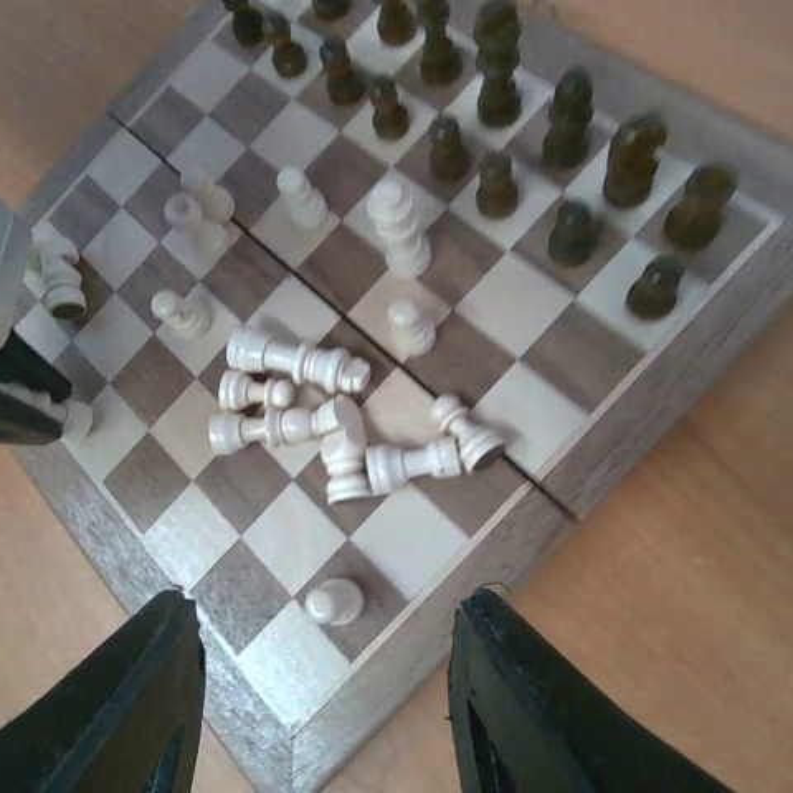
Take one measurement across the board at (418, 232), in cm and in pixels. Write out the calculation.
Actual size: about 28.5 cm
Endpoints: (100, 569), (593, 48)
Size in the image = sqrt((593 - 100)^2 + (569 - 48)^2) = 717 px
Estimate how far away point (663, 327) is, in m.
0.218
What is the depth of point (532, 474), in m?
0.219
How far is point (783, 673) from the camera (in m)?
0.206
